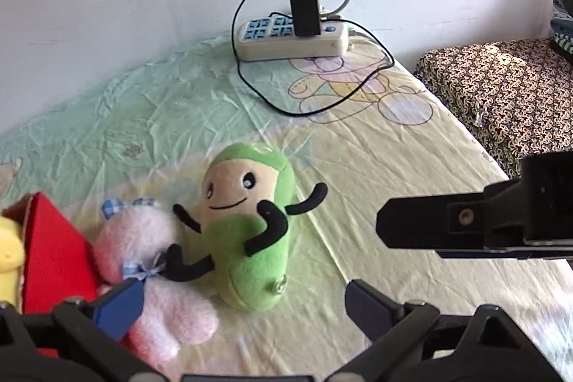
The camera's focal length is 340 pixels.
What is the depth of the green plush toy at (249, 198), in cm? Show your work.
Real span ≈ 10.5 cm
Endpoints: (215, 278), (272, 148)
Apparent span = √((272 - 215)² + (278 - 148)²) = 142 px
Distance from the camera = focal length · real span / apparent span = 340 · 10.5 / 142 = 25.1 cm
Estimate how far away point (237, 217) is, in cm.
22.4
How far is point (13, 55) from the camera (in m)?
0.441
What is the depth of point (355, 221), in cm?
27.5
